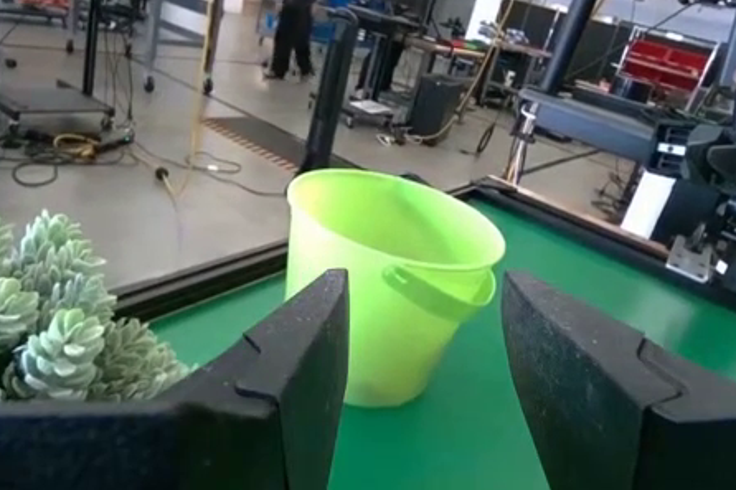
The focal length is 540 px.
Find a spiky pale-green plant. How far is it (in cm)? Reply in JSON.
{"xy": [50, 373], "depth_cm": 13.8}
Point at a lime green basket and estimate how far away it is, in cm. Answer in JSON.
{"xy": [380, 226], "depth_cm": 42.9}
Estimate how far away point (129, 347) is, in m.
0.17
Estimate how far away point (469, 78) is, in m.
5.29
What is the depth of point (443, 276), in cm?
29.7
